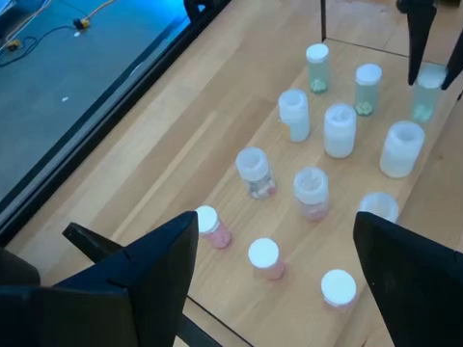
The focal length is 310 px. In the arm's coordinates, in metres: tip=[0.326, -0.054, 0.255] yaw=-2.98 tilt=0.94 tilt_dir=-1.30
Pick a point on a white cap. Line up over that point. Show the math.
White cap: pixel (339, 288)
Where the gripper would land: (294, 323)
Gap right in the picture ~ 0.038 m
Gap up in the picture ~ 0.015 m
Picture right, in the arm's axes = (cos(yaw), sin(yaw)) = (cos(-2.98), sin(-2.98)) = (-0.987, -0.161)
Picture up, in the arm's axes = (-sin(yaw), cos(yaw)) = (0.161, -0.987)
Move = gap right * picture right + gap up * picture up = 0.038 * (-0.987, -0.161) + 0.015 * (0.161, -0.987) = (-0.035, -0.021) m
New position = tip + move = (0.326, -0.054) + (-0.035, -0.021) = (0.291, -0.075) m
Length of the move = sqrt((-0.035)**2 + (-0.021)**2) = 0.041 m
Lined up before the move (within 0.02 m)? 0.041 >= 0.02, so no
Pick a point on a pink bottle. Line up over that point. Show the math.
Pink bottle: pixel (215, 232)
Where the gripper would land: (294, 323)
Gap right in the picture ~ -0.069 m
Gap up in the picture ~ 0.076 m
Picture right, in the arm's axes = (cos(yaw), sin(yaw)) = (cos(-2.98), sin(-2.98)) = (-0.987, -0.161)
Picture up, in the arm's axes = (-sin(yaw), cos(yaw)) = (0.161, -0.987)
Move = gap right * picture right + gap up * picture up = -0.069 * (-0.987, -0.161) + 0.076 * (0.161, -0.987) = (0.080, -0.064) m
New position = tip + move = (0.326, -0.054) + (0.080, -0.064) = (0.406, -0.118) m
Length of the move = sqrt(0.080**2 + (-0.064)**2) = 0.102 m
Lined up before the move (within 0.02 m)? 0.102 >= 0.02, so no
